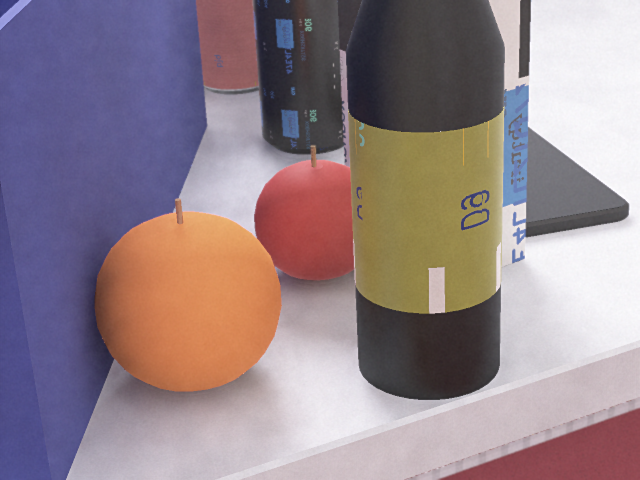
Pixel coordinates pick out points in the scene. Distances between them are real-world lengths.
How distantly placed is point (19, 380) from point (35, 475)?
40mm

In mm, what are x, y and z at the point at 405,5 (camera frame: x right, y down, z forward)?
(30, -83, 438)

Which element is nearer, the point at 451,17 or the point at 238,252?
the point at 451,17

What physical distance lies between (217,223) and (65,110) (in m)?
0.075

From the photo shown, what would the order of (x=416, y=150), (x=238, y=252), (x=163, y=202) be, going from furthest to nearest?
(x=163, y=202) > (x=238, y=252) > (x=416, y=150)

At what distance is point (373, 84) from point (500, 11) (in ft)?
0.397

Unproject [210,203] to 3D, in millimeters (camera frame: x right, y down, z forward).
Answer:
(-61, -20, 690)

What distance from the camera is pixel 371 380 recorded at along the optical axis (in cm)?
50.9

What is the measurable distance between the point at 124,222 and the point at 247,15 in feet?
1.028

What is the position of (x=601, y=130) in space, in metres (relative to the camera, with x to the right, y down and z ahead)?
(0.175, -0.068, 0.765)

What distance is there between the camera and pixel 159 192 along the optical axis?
2.118ft

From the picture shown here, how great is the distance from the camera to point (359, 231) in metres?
0.485

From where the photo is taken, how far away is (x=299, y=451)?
469 millimetres

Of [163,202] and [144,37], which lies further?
[163,202]

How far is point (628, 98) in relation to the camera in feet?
2.677

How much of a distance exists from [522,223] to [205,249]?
185 mm

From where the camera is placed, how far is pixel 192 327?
473 mm

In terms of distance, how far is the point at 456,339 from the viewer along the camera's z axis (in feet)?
1.596

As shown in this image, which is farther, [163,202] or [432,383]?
[163,202]

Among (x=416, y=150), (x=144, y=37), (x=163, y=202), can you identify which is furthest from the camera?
(x=163, y=202)

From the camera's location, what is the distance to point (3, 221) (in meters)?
0.398

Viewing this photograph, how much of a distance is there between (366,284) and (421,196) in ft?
0.165

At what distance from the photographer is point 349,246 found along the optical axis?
0.572 meters
